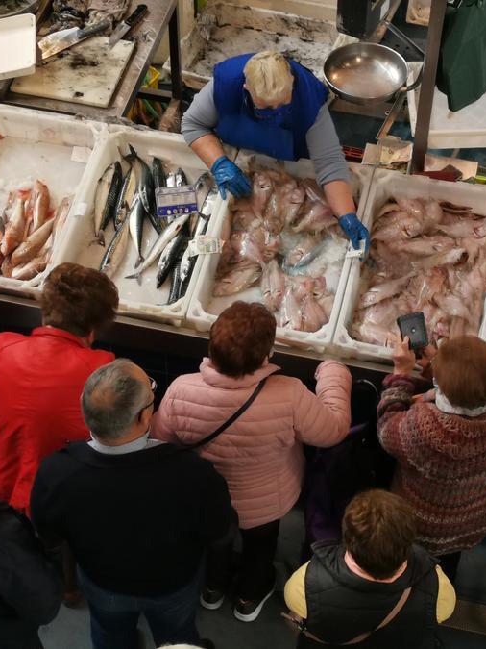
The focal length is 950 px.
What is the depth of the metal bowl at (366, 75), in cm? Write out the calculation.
Edge pixels: (323, 71), (408, 71)
Actual size: about 33.8 cm
Size in pixels = 408 - 323 = 85 px
Distance from the camera = focal length * actual size / size in pixels = 950 * 33.8 / 85 = 377.8 cm
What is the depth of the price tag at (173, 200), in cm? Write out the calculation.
Edge pixels: (155, 202), (198, 202)
Actual size: about 18.6 cm
Size in pixels = 198 - 155 = 43 px
Distance from the camera = focal length * actual size / size in pixels = 950 * 18.6 / 43 = 410.9 cm
